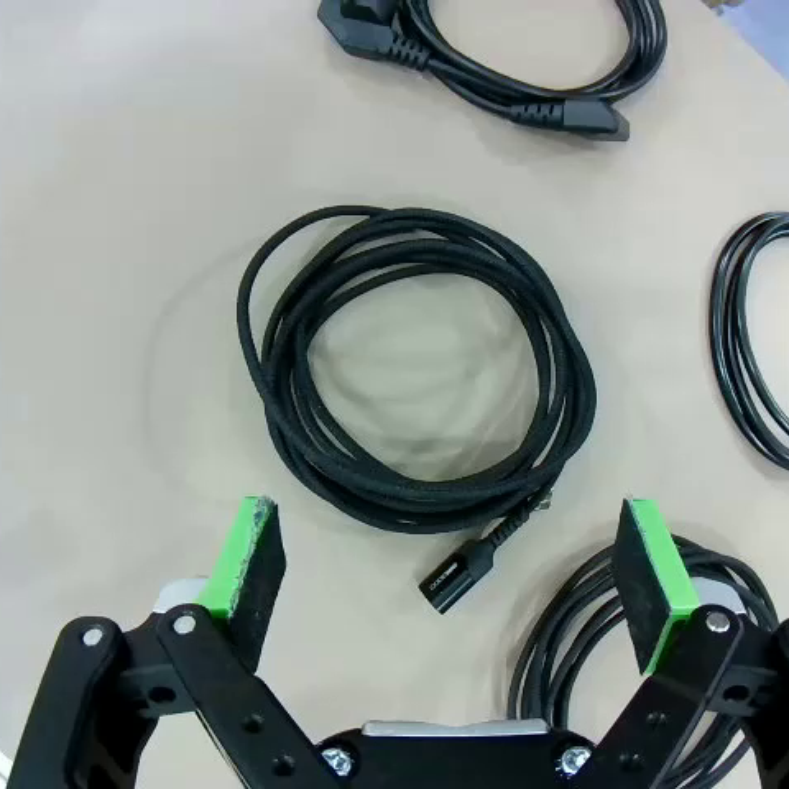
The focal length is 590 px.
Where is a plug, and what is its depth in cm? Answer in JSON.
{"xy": [467, 566], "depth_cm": 24.1}
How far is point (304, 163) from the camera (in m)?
0.247
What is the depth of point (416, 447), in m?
0.251
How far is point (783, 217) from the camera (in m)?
0.278
